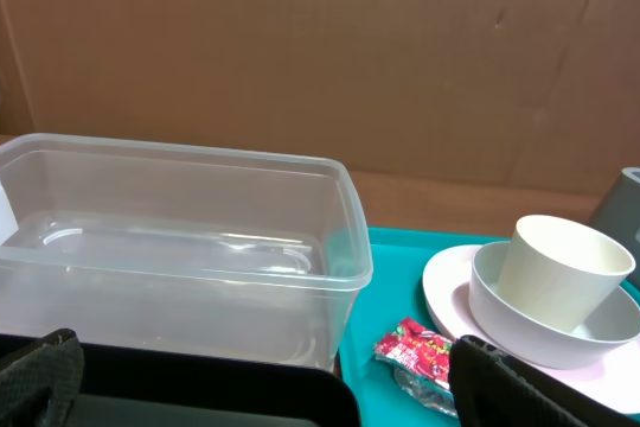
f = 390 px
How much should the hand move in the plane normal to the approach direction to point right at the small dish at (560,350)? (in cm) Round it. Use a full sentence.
The alignment correction needed for the small dish at (560,350) in the gripper frame is 21 centimetres right and 14 centimetres down.
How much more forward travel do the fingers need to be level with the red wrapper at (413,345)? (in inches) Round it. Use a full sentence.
Depth-wise, along the approach, the red wrapper at (413,345) lies in front of the fingers by 6 inches.
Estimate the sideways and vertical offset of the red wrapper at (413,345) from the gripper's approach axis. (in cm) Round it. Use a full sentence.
Aligning the claw with the red wrapper at (413,345) in the end effector's frame takes 11 centimetres right and 15 centimetres down.
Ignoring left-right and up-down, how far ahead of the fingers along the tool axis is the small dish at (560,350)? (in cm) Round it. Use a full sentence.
The approach depth from the fingertips to the small dish at (560,350) is about 13 centimetres.
